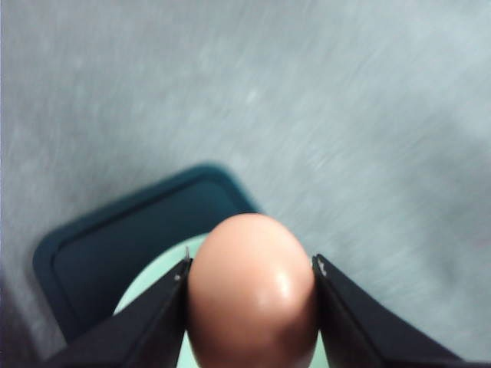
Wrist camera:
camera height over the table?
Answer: around 26.4cm
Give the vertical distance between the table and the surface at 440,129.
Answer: around 0.0cm
